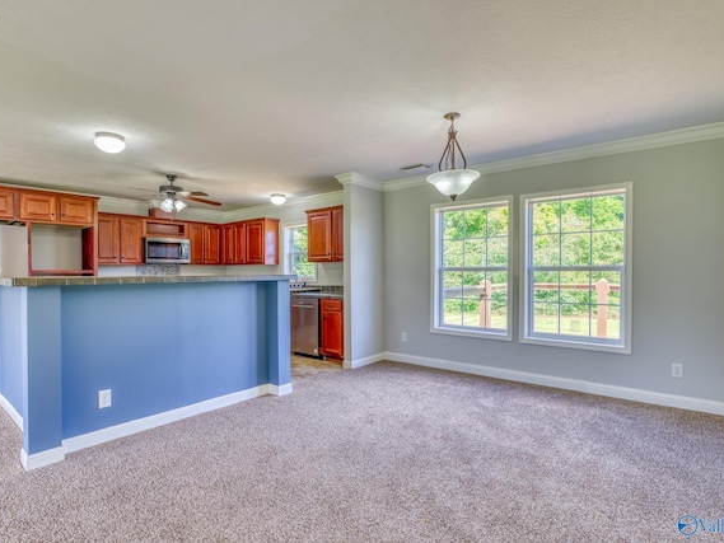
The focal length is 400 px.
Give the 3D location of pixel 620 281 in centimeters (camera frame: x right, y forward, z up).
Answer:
(249, 396, -10)

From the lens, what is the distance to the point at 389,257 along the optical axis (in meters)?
5.50

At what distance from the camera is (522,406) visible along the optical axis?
3.64 m

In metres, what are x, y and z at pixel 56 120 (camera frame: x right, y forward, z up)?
(-2.39, 3.05, 1.18)

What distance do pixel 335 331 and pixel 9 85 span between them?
12.9 feet

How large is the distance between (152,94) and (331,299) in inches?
130

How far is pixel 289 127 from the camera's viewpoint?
336 centimetres

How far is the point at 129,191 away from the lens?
5845 millimetres

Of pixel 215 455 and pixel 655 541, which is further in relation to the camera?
pixel 215 455

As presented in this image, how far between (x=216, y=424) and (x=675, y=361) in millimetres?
3984

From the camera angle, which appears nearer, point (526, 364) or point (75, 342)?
point (75, 342)

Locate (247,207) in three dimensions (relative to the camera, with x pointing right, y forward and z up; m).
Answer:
(-2.16, 7.45, 1.20)

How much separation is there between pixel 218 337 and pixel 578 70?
3.33 meters

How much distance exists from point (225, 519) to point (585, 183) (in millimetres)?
4134

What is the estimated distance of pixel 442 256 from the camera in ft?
16.8

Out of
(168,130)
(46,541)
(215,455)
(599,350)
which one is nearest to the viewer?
(46,541)

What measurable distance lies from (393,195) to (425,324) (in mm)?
1785

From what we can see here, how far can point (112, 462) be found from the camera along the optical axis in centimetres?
250

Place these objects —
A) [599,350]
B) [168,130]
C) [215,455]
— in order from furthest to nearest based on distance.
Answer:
[599,350], [168,130], [215,455]

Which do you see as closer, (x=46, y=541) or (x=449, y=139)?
(x=46, y=541)

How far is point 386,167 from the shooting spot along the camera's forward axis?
468 centimetres

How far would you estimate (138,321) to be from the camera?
118 inches

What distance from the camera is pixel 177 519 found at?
76.5 inches
